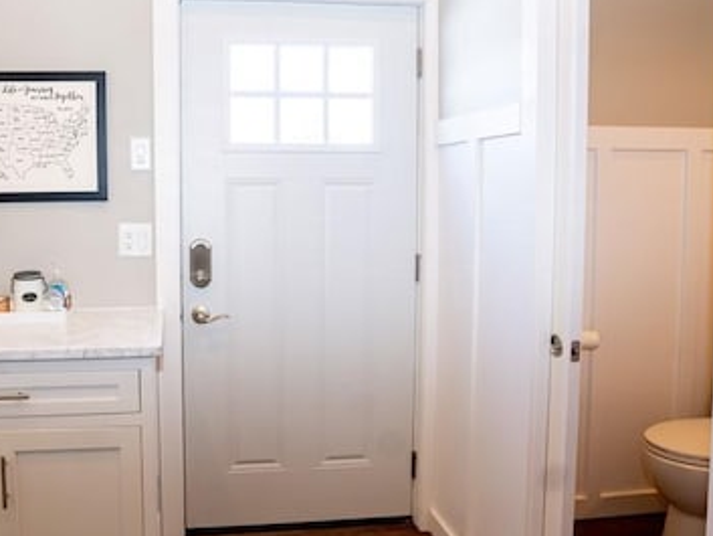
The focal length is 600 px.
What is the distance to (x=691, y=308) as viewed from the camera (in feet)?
8.50

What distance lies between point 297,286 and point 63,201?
90 centimetres

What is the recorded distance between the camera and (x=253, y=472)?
91.3 inches

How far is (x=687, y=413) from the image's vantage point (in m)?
2.65

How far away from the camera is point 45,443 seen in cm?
154

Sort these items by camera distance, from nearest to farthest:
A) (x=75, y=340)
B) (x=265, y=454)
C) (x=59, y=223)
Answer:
(x=75, y=340) < (x=59, y=223) < (x=265, y=454)

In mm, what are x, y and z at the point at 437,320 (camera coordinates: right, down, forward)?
(277, 186, 2325)

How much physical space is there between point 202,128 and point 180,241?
0.42 m

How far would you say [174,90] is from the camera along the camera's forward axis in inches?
77.8

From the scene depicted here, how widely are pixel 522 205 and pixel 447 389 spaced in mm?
813

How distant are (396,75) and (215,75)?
26.8 inches

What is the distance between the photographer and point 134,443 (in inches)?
63.1

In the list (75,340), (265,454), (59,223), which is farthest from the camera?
(265,454)

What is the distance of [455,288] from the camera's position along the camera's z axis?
86.0 inches

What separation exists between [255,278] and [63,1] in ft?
3.88

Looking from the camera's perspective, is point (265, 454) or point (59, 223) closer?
point (59, 223)

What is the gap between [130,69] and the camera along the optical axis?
1954 mm

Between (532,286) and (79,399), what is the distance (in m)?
1.25

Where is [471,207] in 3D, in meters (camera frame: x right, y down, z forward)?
(0.35, -0.20, 2.03)

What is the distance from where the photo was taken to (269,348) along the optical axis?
7.43ft

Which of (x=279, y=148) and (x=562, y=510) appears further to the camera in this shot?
(x=279, y=148)

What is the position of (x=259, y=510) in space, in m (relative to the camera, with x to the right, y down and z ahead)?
(-0.38, 0.92, 2.35)
